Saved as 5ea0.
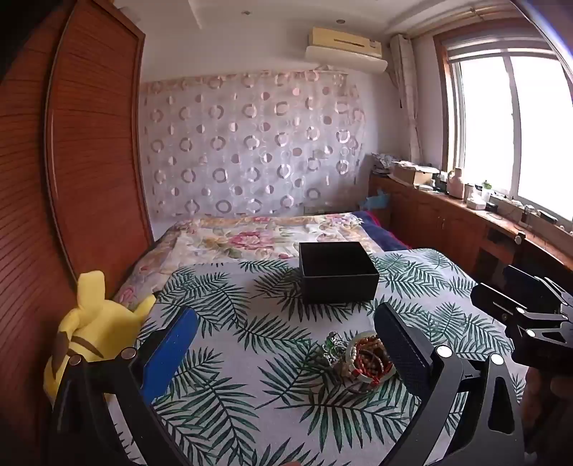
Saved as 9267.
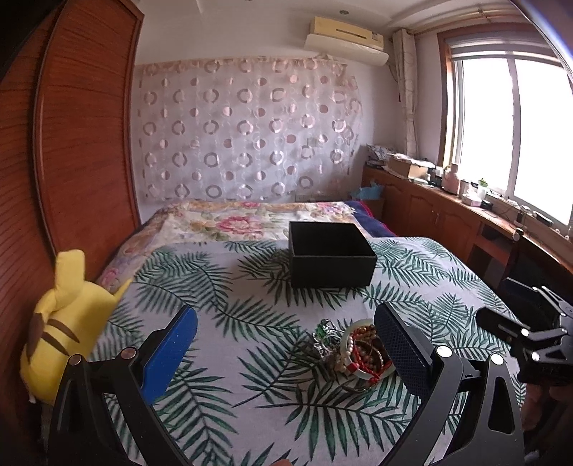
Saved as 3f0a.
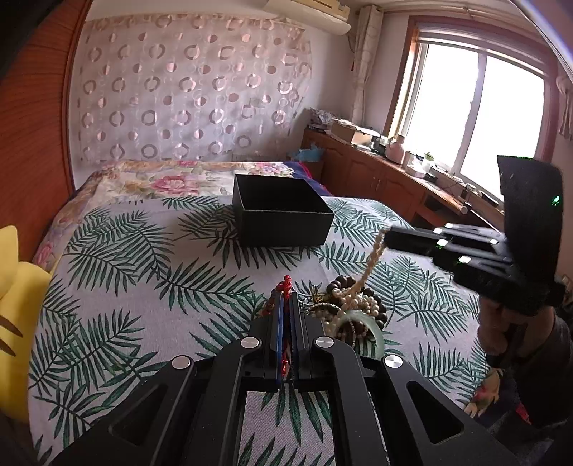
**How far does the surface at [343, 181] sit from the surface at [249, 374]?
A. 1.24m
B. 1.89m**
B

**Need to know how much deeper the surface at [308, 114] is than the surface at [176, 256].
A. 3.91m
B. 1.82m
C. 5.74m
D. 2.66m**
B

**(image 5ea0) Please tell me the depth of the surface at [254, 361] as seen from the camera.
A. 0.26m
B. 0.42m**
A

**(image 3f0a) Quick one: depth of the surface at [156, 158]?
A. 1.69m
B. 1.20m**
A

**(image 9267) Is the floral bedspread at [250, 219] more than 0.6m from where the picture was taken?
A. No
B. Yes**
B

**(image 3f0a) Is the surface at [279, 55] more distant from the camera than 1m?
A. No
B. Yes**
B

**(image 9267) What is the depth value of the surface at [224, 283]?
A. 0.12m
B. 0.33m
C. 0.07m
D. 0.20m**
B

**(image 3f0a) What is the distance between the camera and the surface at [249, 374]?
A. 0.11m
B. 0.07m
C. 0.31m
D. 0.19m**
B

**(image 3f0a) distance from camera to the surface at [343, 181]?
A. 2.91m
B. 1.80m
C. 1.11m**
B

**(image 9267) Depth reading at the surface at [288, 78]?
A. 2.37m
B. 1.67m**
B

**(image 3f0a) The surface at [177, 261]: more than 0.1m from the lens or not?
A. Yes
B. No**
A

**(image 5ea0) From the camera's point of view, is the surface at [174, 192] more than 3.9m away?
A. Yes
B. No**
B

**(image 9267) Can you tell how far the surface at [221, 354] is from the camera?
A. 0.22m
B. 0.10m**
A

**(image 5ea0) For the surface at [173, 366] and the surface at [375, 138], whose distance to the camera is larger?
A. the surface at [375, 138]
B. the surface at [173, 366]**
A

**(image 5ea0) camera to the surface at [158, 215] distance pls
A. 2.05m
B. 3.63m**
A

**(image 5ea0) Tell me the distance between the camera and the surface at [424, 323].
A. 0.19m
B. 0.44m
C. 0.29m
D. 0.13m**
C

